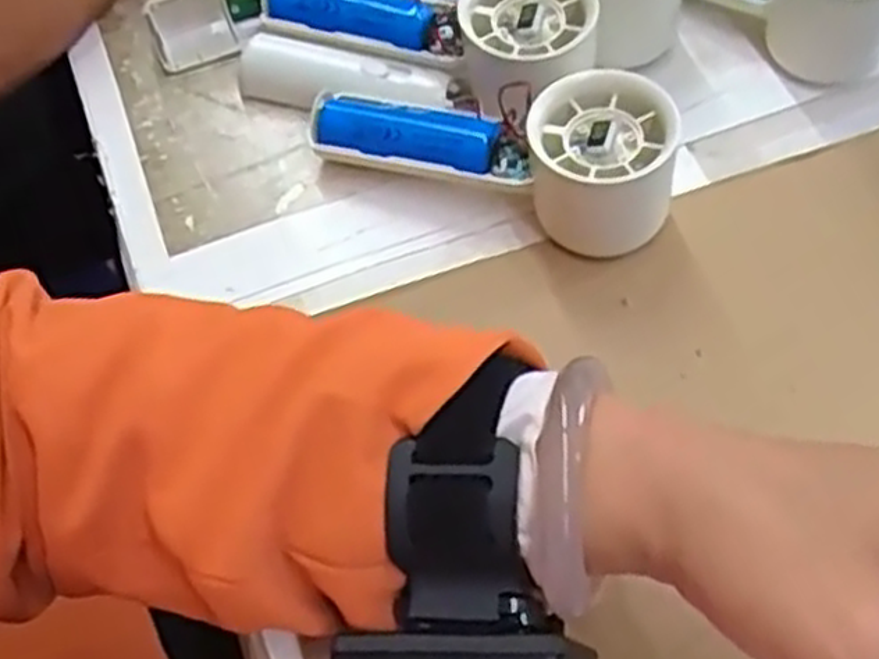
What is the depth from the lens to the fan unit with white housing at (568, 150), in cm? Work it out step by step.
Edge pixels: (311, 131), (681, 131)
True span across the line of sight ≈ 15.2 cm
Span in pixels = 681 - 311 = 370 px
Focal length ≈ 980 px
Depth = focal length · true span / span in pixels = 980 · 15.2 / 370 = 40.3 cm
